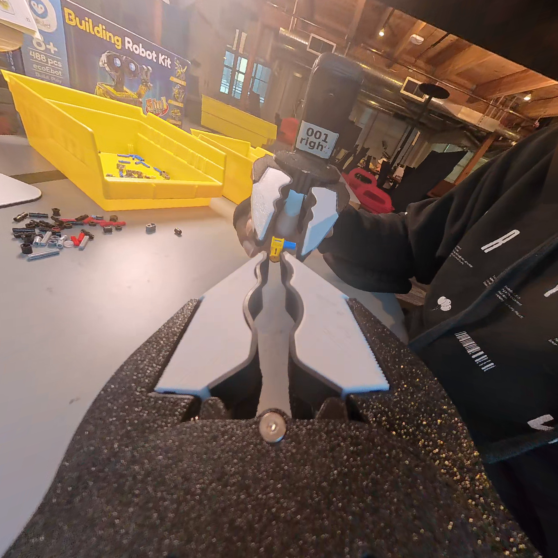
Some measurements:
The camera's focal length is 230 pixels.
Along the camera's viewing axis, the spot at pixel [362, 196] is 1.046 m out.
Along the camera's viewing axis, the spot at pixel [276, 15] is 4.200 m out.
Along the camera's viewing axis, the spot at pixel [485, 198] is 0.293 m out.
